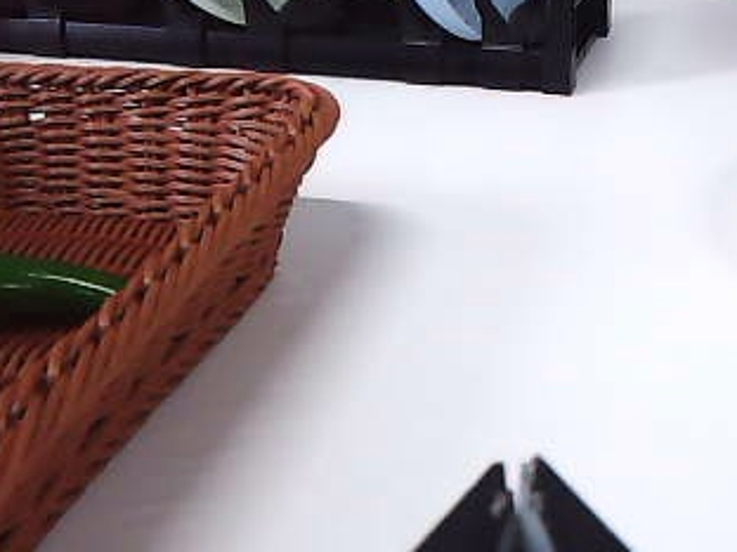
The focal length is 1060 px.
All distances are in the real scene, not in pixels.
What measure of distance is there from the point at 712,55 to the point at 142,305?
0.43m

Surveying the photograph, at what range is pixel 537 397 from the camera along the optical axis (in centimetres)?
33.8

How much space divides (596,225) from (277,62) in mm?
263

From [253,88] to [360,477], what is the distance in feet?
0.57

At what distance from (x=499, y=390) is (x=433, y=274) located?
0.08 metres

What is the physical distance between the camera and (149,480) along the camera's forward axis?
324 millimetres

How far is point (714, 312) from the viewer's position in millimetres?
370

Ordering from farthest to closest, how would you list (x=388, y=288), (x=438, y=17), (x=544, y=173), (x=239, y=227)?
1. (x=438, y=17)
2. (x=544, y=173)
3. (x=388, y=288)
4. (x=239, y=227)

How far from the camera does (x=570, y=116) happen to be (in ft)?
1.79

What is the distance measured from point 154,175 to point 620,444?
0.730 ft

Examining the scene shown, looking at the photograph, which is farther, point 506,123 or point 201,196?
point 506,123

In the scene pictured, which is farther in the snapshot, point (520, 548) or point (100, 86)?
point (100, 86)

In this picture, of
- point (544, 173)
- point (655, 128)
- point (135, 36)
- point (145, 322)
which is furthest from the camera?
point (135, 36)

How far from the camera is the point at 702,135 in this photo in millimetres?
509

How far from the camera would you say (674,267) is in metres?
0.40

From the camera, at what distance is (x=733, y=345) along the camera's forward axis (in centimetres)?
35.1

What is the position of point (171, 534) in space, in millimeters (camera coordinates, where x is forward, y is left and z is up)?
(303, 53, -71)

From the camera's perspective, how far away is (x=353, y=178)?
0.50m

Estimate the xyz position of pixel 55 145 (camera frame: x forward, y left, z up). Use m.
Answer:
(0.452, 0.124, 0.053)

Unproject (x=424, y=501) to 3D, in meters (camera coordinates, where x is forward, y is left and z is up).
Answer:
(0.303, -0.016, -0.064)

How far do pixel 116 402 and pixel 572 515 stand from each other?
0.733 ft

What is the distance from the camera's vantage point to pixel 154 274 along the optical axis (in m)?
0.29

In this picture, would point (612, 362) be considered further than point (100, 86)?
No
